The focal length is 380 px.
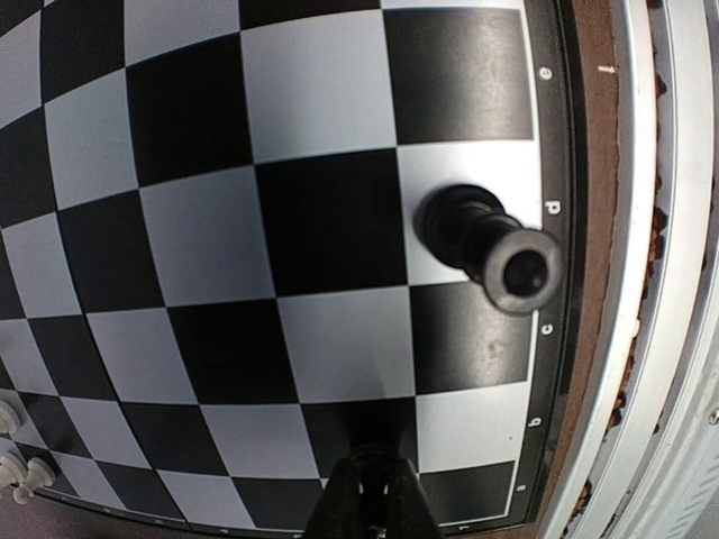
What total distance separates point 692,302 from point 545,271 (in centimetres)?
11.4

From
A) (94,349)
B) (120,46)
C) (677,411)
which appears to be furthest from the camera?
(677,411)

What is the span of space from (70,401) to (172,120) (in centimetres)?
10.7

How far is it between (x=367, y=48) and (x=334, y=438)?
101 mm

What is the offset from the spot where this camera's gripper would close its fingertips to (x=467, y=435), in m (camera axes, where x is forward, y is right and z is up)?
(0.009, 0.028, 0.008)

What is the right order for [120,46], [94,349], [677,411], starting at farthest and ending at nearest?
[677,411]
[94,349]
[120,46]

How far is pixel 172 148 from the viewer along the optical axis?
0.077m

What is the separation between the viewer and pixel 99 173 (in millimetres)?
78

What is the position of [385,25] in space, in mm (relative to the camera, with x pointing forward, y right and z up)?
(68, 4, 55)

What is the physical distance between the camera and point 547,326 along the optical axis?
0.299 ft

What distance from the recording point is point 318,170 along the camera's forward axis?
0.079 m

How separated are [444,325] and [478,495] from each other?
69mm

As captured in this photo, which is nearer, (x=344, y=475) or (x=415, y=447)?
(x=344, y=475)

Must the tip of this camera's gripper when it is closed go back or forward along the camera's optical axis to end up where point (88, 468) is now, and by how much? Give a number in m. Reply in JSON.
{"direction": "forward", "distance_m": 0.023}

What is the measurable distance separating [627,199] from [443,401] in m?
0.083

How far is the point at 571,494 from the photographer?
0.446 feet

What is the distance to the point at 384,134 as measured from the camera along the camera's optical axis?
0.250 feet

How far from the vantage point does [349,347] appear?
3.65 inches

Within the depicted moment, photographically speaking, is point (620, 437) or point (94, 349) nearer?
point (94, 349)

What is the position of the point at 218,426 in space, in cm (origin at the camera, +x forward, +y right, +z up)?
(10.3, -4.6, -4.4)

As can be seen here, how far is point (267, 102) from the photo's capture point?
0.243 feet

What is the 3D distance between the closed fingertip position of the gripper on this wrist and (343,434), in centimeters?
1.5

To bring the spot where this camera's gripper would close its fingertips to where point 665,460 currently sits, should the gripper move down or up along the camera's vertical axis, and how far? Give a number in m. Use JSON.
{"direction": "down", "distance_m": 0.035}

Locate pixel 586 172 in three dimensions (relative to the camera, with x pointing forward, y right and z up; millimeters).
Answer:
(79, 53, 26)

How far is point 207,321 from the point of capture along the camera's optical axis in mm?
91

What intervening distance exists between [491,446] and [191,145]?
0.116 meters

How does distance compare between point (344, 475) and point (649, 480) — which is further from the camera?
point (649, 480)
